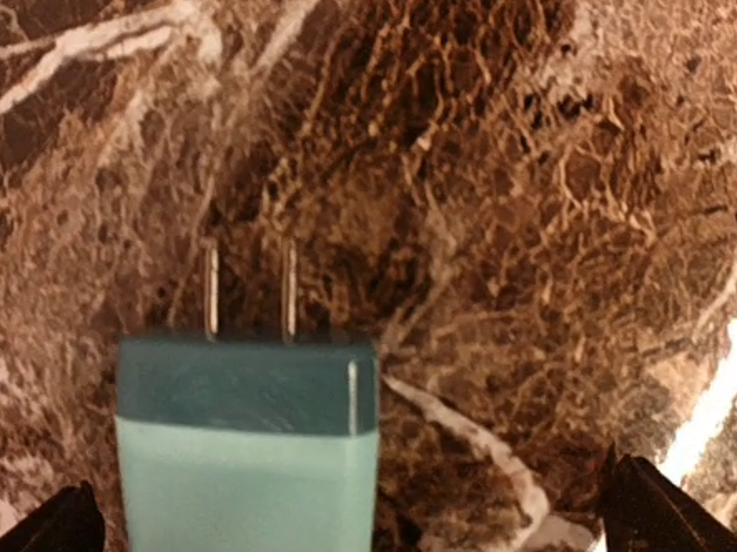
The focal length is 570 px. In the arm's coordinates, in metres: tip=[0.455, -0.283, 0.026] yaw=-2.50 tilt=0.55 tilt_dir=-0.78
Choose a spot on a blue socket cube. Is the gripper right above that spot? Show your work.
Blue socket cube: at (247, 441)
Going straight down, the gripper lands at: (334, 522)
Error right in the image ≈ -0.010 m
Error up in the image ≈ 0.020 m
Image right, in the arm's axes = (cos(yaw), sin(yaw)) = (cos(-2.50), sin(-2.50)) = (-0.801, -0.598)
Image up, in the arm's axes = (-sin(yaw), cos(yaw)) = (0.598, -0.801)
Move = error right × image right + error up × image up = -0.010 × (-0.801, -0.598) + 0.020 × (0.598, -0.801) = (0.020, -0.010) m
Goal = tip + move = (0.455, -0.283) + (0.020, -0.010) = (0.475, -0.293) m
Length of the move = √(0.020² + (-0.010)²) = 0.022 m
Lined up (within 0.02 m)? 0.022 ≥ 0.02, so no
